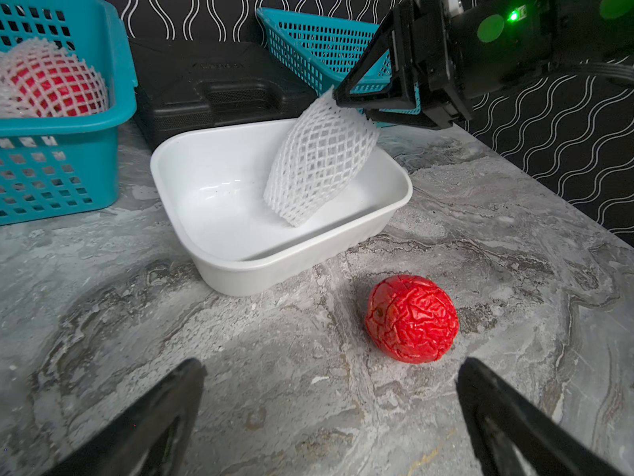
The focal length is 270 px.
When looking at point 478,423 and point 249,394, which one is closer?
point 478,423

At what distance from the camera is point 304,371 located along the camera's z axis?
0.709ft

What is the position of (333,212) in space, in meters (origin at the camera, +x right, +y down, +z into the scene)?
(0.021, -0.030, 0.327)

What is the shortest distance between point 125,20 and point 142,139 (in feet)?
0.633

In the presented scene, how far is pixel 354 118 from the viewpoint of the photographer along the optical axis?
0.817 ft

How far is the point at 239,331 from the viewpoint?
0.225 meters

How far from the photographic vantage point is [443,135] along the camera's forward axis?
1.803 ft

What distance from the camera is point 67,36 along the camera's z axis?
0.319 m

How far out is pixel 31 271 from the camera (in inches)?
8.68

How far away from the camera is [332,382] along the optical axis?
0.705 feet

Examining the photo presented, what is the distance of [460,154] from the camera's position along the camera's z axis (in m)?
0.514

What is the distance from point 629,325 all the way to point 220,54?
64.9cm

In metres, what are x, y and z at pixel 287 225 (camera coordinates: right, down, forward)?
(-0.032, -0.014, 0.300)

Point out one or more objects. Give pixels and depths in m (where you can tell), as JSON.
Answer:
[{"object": "empty white foam net", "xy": [319, 160]}, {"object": "bare red apple", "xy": [411, 319], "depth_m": 0.193}]

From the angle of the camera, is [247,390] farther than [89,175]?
No

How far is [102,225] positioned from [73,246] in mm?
26

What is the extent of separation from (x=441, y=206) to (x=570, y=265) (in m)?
0.202
